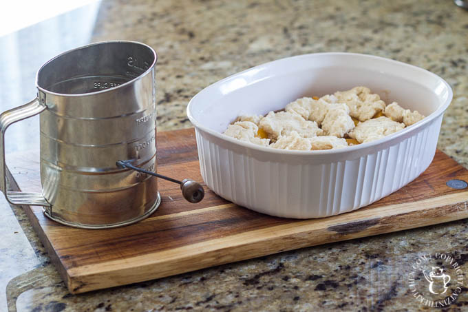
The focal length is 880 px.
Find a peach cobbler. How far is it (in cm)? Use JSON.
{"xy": [325, 121], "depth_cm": 91.4}
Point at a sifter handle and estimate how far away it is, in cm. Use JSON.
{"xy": [185, 184], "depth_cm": 77.0}
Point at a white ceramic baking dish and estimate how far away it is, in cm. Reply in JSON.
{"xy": [315, 169], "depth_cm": 76.6}
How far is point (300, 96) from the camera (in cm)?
98.4
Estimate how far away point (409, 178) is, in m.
0.846
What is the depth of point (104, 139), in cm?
75.4
